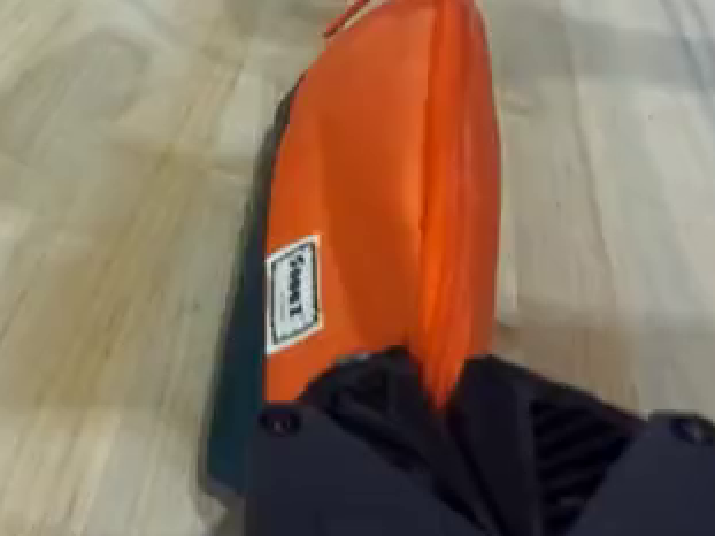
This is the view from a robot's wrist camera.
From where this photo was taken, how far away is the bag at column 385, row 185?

228 millimetres

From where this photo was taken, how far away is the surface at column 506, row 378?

169 millimetres

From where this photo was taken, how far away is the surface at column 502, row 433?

153 millimetres

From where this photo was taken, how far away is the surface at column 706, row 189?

463 millimetres

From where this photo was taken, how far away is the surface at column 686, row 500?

130 millimetres

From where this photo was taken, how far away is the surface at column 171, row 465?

247 millimetres

